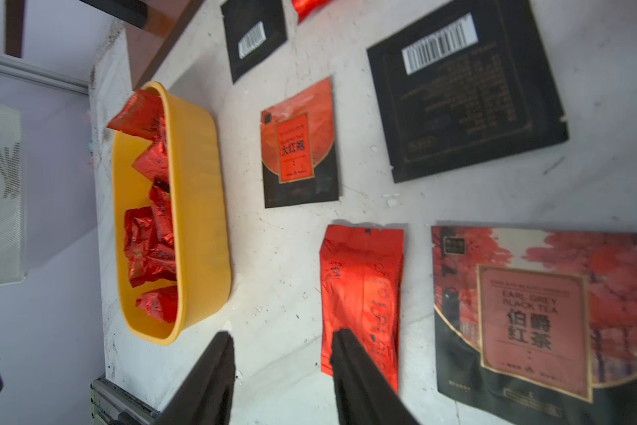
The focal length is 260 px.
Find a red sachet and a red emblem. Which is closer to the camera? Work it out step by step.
Red sachet: pixel (362, 287), depth ≈ 16.6 cm
Red emblem: pixel (533, 311), depth ≈ 12.1 cm
Compare the depths: 12.1 < 16.6
Closer: red emblem
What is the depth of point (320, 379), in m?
0.20
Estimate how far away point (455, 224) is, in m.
0.15
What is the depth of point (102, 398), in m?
0.57
